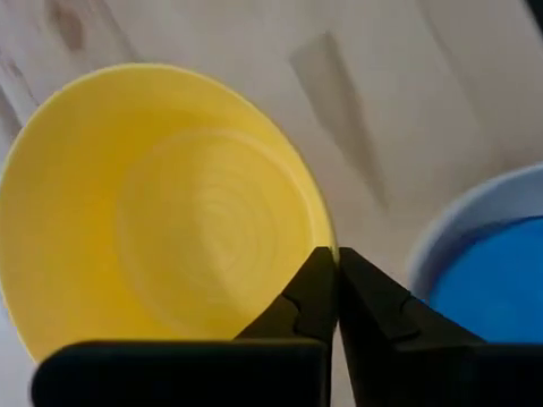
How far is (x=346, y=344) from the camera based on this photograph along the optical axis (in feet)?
0.29

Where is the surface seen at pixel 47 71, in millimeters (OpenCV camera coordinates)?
(-155, -91, 267)

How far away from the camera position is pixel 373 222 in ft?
0.77

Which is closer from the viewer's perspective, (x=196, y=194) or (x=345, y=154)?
(x=196, y=194)

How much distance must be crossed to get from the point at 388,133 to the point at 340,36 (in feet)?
0.22

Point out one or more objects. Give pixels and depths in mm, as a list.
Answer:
- blue bowl [536,278]: 209 mm

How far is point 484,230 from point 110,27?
0.897 ft

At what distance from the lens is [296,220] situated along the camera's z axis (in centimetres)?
13.6

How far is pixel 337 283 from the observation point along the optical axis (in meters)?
0.09

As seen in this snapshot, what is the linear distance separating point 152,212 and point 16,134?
0.19 metres

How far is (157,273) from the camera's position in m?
0.15

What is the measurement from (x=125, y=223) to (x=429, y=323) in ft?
0.42

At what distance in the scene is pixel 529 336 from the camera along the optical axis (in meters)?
0.21

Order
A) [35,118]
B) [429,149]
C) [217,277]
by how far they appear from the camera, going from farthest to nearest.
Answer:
1. [429,149]
2. [217,277]
3. [35,118]

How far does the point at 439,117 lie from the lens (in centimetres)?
21.9

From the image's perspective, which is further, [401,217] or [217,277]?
[401,217]

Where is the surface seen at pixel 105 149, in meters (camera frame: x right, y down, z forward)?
(-0.062, -0.021, 0.144)

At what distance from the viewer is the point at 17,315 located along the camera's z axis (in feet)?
0.42
